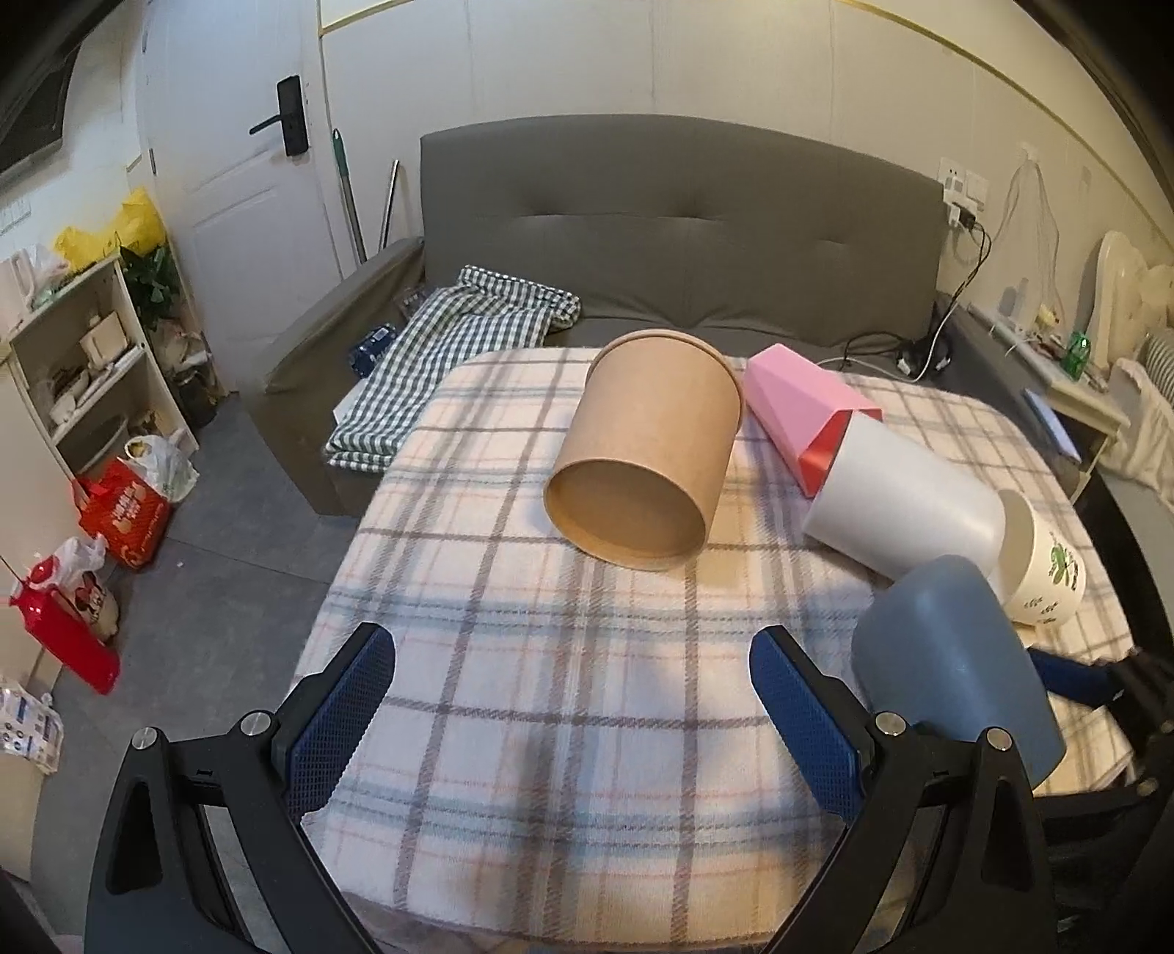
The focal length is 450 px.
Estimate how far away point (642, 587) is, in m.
0.206
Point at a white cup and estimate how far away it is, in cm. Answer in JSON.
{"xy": [907, 503], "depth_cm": 16.1}
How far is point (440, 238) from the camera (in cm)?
84.0
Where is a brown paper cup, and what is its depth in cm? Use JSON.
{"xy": [646, 448], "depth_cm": 16.6}
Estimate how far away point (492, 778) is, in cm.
14.6
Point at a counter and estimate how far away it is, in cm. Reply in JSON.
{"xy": [514, 734], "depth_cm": 15.9}
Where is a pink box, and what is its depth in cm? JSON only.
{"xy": [800, 408], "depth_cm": 22.6}
